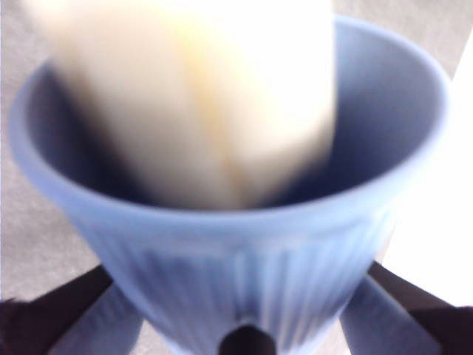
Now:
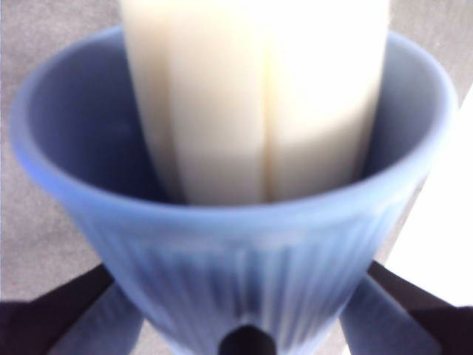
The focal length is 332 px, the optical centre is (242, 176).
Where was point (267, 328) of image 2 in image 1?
on the gripper
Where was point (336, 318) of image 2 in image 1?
on the gripper
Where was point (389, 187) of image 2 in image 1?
moved
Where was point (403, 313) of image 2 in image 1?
on the gripper
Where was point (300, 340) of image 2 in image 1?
on the gripper
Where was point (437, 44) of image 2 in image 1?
out of view
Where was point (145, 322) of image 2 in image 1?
on the gripper
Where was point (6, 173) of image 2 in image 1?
out of view
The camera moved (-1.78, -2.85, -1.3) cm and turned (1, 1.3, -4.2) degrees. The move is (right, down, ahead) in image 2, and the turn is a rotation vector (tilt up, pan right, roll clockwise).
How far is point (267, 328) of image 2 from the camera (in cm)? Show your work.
Match in image 1: it moves with the camera, so can't triangulate
Depth ≈ 7.4 cm
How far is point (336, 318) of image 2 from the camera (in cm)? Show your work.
Match in image 1: it moves with the camera, so can't triangulate
Depth ≈ 5.6 cm
